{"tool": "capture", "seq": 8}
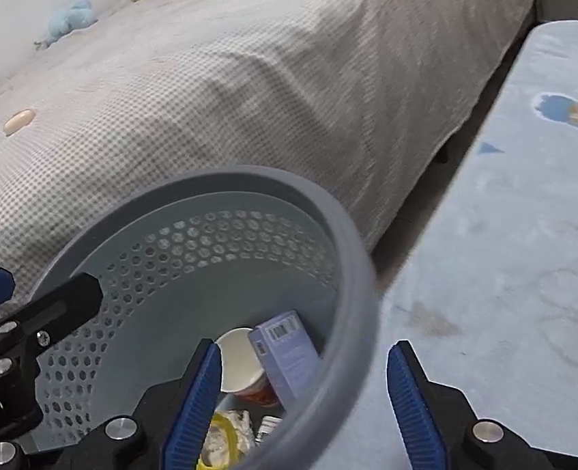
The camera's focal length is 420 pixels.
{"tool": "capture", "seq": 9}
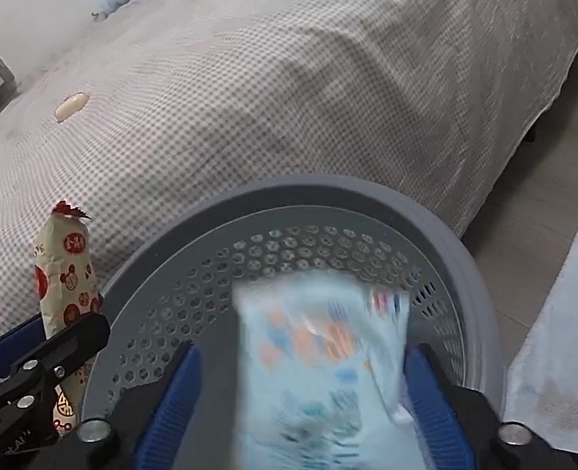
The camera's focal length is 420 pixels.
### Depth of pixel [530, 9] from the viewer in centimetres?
53.4 cm.

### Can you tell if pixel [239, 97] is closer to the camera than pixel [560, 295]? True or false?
False.

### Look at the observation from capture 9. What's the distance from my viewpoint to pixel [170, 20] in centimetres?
61.3 cm.

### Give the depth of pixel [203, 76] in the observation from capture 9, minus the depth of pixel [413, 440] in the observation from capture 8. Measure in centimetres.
26.4 cm.

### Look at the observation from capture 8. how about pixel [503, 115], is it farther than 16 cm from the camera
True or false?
True.

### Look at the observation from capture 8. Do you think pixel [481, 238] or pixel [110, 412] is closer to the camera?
Pixel [481, 238].

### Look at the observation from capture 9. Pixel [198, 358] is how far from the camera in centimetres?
11.2 cm.

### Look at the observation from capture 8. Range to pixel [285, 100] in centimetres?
47.5 cm.

